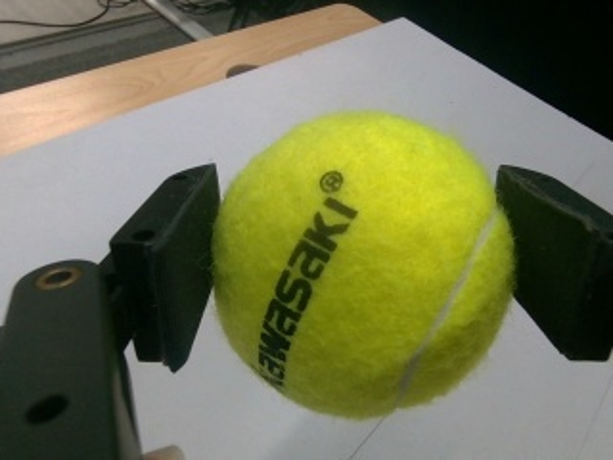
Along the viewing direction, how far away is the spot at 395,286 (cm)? 6.0 cm.
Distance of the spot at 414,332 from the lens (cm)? 6.2 cm.
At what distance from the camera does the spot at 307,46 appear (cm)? 50.9 cm.
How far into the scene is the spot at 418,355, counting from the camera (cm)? 6.3 cm.
